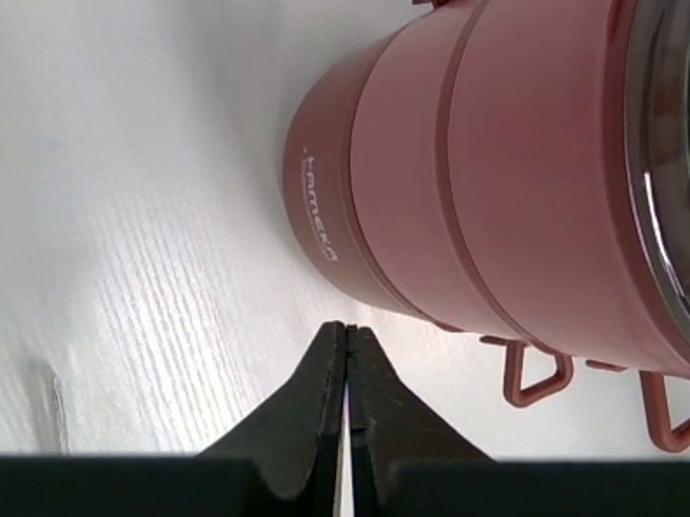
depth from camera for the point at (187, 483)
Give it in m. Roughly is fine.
approximately 0.03 m

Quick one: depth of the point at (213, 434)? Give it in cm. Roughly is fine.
approximately 35 cm

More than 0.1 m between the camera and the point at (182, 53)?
yes

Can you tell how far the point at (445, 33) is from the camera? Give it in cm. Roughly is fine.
approximately 22 cm

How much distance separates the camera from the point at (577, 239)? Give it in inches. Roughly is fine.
approximately 7 in

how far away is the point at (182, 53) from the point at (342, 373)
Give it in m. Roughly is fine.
approximately 0.26 m

